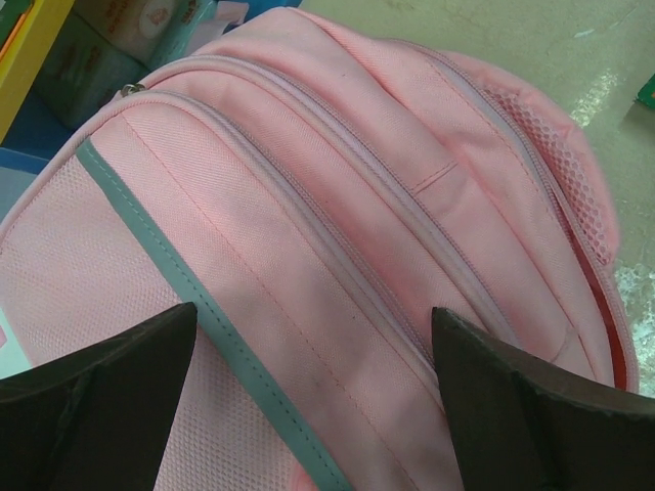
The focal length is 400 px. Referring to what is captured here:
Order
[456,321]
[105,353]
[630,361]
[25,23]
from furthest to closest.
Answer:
[25,23] → [630,361] → [456,321] → [105,353]

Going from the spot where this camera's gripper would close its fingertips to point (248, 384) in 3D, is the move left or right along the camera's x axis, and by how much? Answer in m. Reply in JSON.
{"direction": "left", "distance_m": 0.020}

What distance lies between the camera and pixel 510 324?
0.469 feet

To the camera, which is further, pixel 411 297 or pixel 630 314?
pixel 630 314

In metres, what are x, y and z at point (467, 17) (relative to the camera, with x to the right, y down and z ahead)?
(0.083, -0.145, 0.248)

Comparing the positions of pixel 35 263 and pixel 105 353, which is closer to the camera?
pixel 105 353

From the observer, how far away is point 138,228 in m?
0.149

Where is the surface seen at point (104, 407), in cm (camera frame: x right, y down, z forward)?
(-5.1, 3.5, 8.8)

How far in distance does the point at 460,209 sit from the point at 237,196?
0.084 meters

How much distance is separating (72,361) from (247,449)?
6.4 centimetres

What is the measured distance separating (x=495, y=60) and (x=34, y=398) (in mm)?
266

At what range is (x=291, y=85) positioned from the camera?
0.507 feet

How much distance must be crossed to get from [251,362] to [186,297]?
0.109 ft

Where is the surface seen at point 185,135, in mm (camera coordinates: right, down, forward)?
(-55, -42, 146)

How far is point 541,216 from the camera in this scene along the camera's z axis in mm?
153

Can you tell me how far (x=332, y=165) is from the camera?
147 millimetres

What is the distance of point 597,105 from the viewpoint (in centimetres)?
21.5

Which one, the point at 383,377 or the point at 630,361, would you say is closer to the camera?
the point at 383,377

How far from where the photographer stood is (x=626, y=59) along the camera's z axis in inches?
8.32

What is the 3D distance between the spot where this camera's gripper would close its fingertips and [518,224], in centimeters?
8.7

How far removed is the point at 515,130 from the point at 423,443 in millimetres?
123

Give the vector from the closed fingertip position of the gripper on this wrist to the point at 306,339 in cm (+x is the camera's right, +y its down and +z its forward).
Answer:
(-0.1, 0.5, -1.8)

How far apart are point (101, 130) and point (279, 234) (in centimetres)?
9.1

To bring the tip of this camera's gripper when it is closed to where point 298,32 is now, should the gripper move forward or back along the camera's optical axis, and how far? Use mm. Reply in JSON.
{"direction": "forward", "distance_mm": 23}

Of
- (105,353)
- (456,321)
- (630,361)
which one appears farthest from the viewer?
(630,361)

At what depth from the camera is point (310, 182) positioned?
0.146 meters

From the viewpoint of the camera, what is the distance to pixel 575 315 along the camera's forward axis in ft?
0.489
